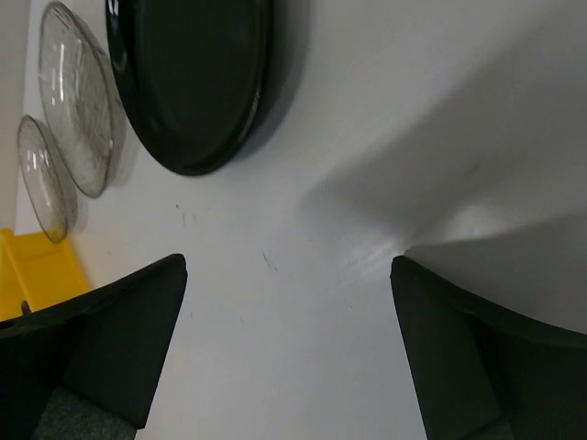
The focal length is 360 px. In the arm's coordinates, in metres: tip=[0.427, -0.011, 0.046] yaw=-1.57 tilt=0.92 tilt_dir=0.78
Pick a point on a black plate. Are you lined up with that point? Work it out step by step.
Black plate: pixel (188, 59)
Spot straight below the gripper: (331, 245)
Offset right in the picture ≈ -0.093 m
Offset up in the picture ≈ 0.089 m
Picture right, in the arm's axes = (cos(yaw), sin(yaw)) = (cos(-1.57), sin(-1.57)) = (0.001, -1.000)
Picture up, in the arm's axes = (-sin(yaw), cos(yaw)) = (1.000, 0.001)
Move = offset right × picture right + offset up × picture up = -0.093 × (0.001, -1.000) + 0.089 × (1.000, 0.001) = (0.089, 0.093) m
Goal = tip + move = (0.427, -0.011) + (0.089, 0.093) = (0.516, 0.082) m
Distance to move = √(0.089² + 0.093²) = 0.129 m
Lined up (within 0.02 m)? 0.129 ≥ 0.02, so no
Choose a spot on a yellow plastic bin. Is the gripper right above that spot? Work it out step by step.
Yellow plastic bin: pixel (41, 274)
Spot straight below the gripper: (331, 245)
Offset right in the picture ≈ -0.396 m
Offset up in the picture ≈ -0.123 m
Picture right, in the arm's axes = (cos(yaw), sin(yaw)) = (cos(-1.57), sin(-1.57)) = (0.001, -1.000)
Picture up, in the arm's axes = (-sin(yaw), cos(yaw)) = (1.000, 0.001)
Move = offset right × picture right + offset up × picture up = -0.396 × (0.001, -1.000) + (-0.123) × (1.000, 0.001) = (-0.123, 0.396) m
Goal = tip + move = (0.427, -0.011) + (-0.123, 0.396) = (0.304, 0.385) m
Distance to move = √((-0.123)² + 0.396²) = 0.415 m
Lined up (within 0.02 m)? 0.415 ≥ 0.02, so no
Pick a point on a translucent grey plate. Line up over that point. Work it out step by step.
Translucent grey plate: pixel (48, 181)
Spot straight below the gripper: (331, 245)
Offset right in the picture ≈ -0.445 m
Offset up in the picture ≈ -0.020 m, after correcting for the viewing angle (in raw pixels, the point is above the landing spot)
Picture right, in the arm's axes = (cos(yaw), sin(yaw)) = (cos(-1.57), sin(-1.57)) = (0.001, -1.000)
Picture up, in the arm's axes = (-sin(yaw), cos(yaw)) = (1.000, 0.001)
Move = offset right × picture right + offset up × picture up = -0.445 × (0.001, -1.000) + (-0.020) × (1.000, 0.001) = (-0.020, 0.445) m
Goal = tip + move = (0.427, -0.011) + (-0.020, 0.445) = (0.407, 0.434) m
Distance to move = √((-0.020)² + 0.445²) = 0.445 m
Lined up before moving (within 0.02 m)? 0.445 ≥ 0.02, so no
